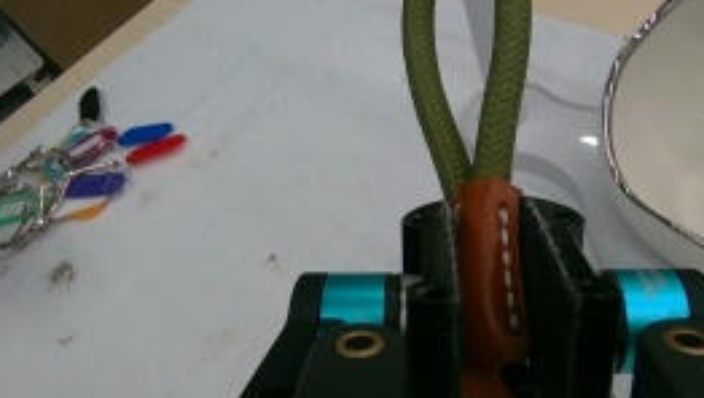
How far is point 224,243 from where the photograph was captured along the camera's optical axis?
1.225 feet

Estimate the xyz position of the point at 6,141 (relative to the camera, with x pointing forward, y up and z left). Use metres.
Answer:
(0.562, 0.050, 0.304)

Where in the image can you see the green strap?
(474,55)

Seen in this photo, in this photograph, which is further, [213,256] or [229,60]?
[229,60]

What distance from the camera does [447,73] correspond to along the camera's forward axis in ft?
1.292

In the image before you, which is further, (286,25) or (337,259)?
(286,25)

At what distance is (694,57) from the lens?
0.243m

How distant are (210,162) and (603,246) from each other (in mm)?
273

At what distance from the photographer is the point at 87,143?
485mm

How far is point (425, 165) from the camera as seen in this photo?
353 mm

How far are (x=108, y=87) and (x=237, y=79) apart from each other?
13.3 cm

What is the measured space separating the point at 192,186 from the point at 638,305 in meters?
0.373

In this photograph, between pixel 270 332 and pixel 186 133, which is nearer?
pixel 270 332

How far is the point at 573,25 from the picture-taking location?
1.245ft

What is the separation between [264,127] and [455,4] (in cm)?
16.9

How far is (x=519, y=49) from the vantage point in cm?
10.6

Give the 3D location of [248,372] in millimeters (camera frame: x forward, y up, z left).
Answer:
(310, -91, 53)

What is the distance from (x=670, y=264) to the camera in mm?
245
